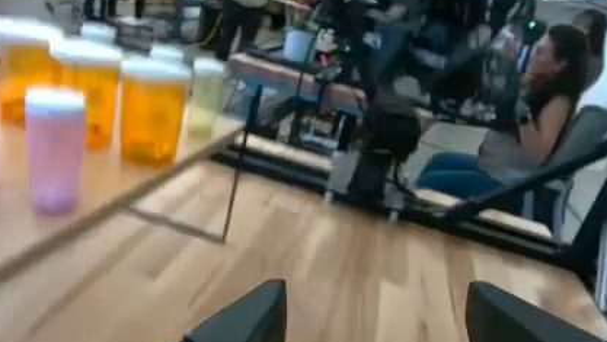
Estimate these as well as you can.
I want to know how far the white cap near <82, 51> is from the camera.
The camera is 31.8 cm from the white cap near <82, 51>.

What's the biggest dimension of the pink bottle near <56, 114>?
Around 6.6 cm, longest side.

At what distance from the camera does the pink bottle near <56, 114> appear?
Depth: 23.2 cm.

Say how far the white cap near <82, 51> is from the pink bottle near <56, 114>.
roughly 11.2 cm

